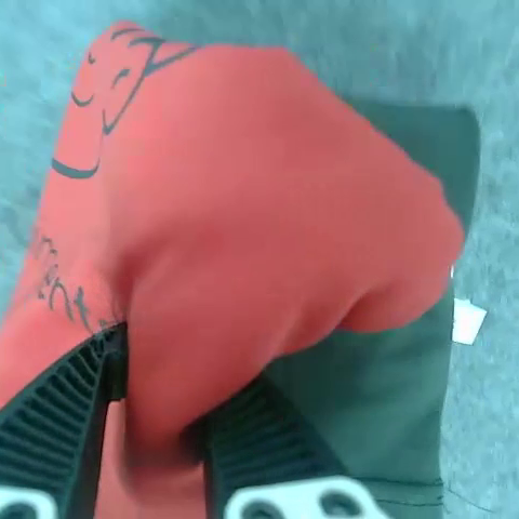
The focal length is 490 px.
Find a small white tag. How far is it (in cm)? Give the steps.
Location: (470, 320)
Edges: (468, 344), (471, 303)
Apparent span = sqrt((471 - 468)^2 + (344 - 303)^2) = 41 px
Actual span ≈ 2.3 cm
Distance = focal length * actual span / apparent span = 490 * 2.3 / 41 = 27.5 cm
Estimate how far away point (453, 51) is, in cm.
25.3
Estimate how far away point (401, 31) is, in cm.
25.2
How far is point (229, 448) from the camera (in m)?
0.090
